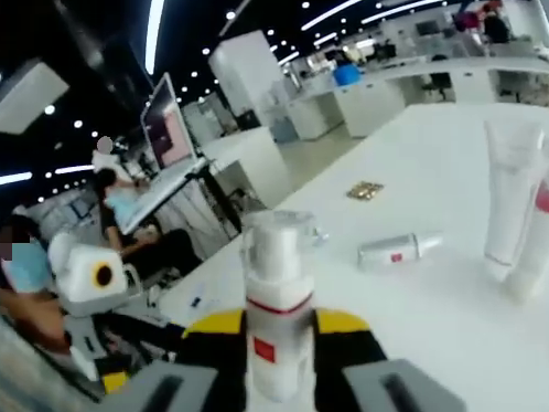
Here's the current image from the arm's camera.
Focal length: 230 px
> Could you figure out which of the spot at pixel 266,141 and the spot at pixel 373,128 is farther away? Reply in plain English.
The farther one is the spot at pixel 373,128.
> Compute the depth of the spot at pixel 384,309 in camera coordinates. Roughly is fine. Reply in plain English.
Estimated at 0.2 m.
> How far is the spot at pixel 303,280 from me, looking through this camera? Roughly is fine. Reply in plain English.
About 0.1 m from the camera.
